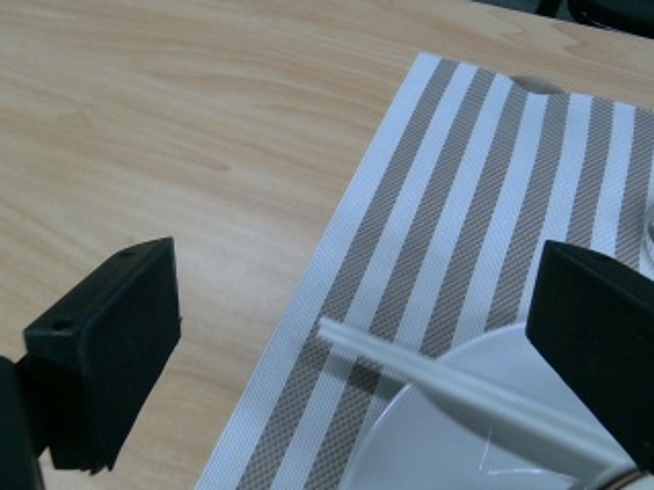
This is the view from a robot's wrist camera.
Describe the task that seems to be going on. The gripper seems to be setting or clearing a place at a table.
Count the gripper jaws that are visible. There are two gripper jaws visible.
What depth would a depth sensor at the camera report for pixel (54,226) in cm? Answer in JSON. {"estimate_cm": 22.0}
Range to pixel (507,134) in cm? Answer in JSON. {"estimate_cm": 24.7}
Could you estimate how far the white stick @ (450,394) is from the camera in cm? Answer in JSON. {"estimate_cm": 16.1}
depth of the placemat @ (493,171)
(in cm) Answer in JSON. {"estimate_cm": 23.5}
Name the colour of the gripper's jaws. The gripper's jaws are black.
